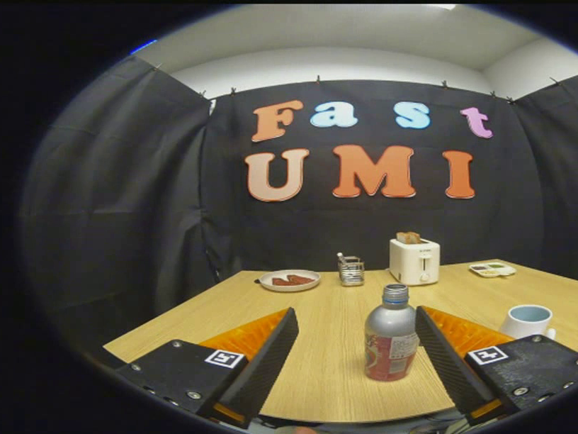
(1) What's the z-distance of point <451, 110> from the camera? Use metres. Format: JSON
Solution: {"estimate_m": 0.778}
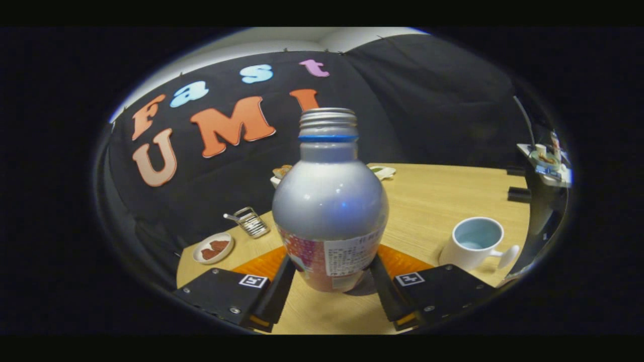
(2) What's the z-distance of point <376, 306> from the camera? Use metres. Format: JSON
Solution: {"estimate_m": 0.152}
